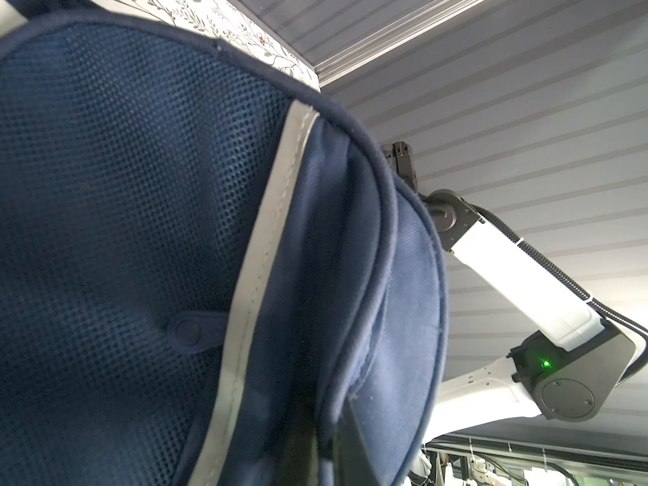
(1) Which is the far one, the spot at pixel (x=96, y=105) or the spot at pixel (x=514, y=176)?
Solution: The spot at pixel (x=514, y=176).
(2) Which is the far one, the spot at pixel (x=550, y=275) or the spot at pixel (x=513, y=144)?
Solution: The spot at pixel (x=513, y=144).
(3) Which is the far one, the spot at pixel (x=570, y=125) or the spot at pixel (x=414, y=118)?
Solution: The spot at pixel (x=414, y=118).
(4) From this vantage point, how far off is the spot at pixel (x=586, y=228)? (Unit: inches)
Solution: Roughly 22.4 inches.
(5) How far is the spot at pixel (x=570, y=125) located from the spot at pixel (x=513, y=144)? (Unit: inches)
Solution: Roughly 3.8 inches.
